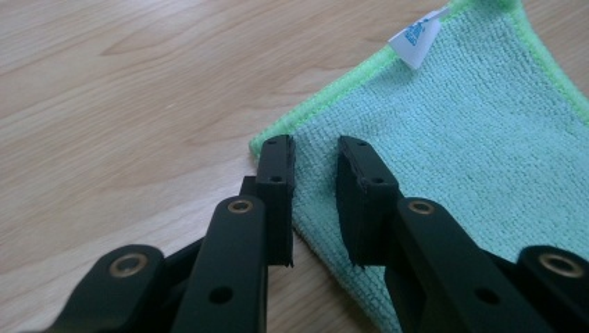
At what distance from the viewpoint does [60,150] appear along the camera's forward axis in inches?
4.31

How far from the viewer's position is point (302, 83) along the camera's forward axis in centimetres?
12.8

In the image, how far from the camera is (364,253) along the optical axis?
79 mm

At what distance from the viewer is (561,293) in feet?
0.168

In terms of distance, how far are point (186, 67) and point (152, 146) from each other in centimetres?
3.7

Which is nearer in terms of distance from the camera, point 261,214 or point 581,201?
point 261,214

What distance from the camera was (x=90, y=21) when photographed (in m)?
0.129

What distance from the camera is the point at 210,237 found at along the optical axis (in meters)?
0.062

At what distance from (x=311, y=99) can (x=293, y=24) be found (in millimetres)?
51

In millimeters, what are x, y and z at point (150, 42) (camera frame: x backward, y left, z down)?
(-128, 61, -53)

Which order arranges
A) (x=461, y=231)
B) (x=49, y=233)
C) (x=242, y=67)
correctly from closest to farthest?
(x=461, y=231), (x=49, y=233), (x=242, y=67)

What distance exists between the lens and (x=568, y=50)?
149 mm

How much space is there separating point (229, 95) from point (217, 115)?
0.035 feet

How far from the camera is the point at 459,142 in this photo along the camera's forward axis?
11.0 centimetres

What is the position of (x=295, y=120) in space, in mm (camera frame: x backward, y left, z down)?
(-106, -1, -16)

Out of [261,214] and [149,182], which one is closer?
[261,214]

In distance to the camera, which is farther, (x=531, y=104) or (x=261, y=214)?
(x=531, y=104)

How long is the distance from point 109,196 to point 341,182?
81 millimetres

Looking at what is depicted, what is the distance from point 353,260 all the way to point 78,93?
12.0 centimetres

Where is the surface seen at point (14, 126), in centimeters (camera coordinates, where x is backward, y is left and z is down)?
(-11.1, 10.4, -1.5)

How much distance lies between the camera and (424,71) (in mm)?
119

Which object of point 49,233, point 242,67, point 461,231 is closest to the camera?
point 461,231

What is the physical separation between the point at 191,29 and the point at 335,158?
0.088m
